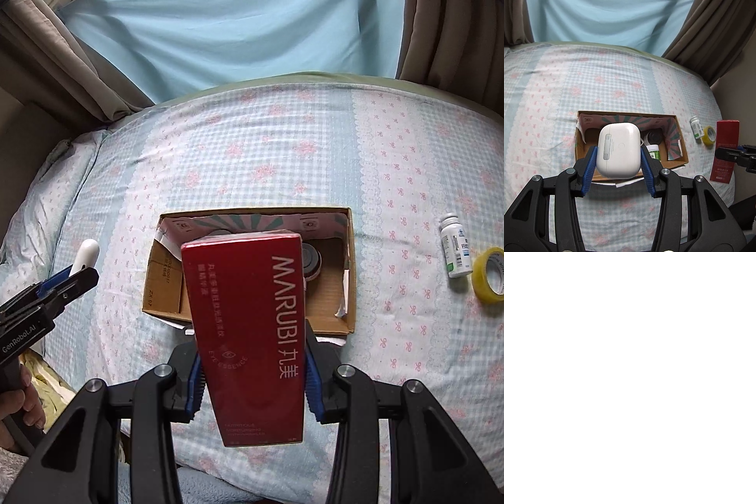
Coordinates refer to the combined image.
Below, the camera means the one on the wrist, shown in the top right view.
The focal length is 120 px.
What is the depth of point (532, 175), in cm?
26.6
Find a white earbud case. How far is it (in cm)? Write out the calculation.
Pixel: (618, 150)
Endpoints: (597, 150), (640, 150)
Span in pixels = 640 - 597 = 43 px
Physical span: about 3.9 cm
Distance from the camera = focal length * physical span / span in pixels = 120 * 3.9 / 43 = 10.9 cm
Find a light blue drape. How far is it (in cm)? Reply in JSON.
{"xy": [609, 19], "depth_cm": 63.9}
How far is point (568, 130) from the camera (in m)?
0.367
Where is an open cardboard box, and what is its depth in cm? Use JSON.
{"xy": [683, 147], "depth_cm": 33.7}
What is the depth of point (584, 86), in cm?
45.8
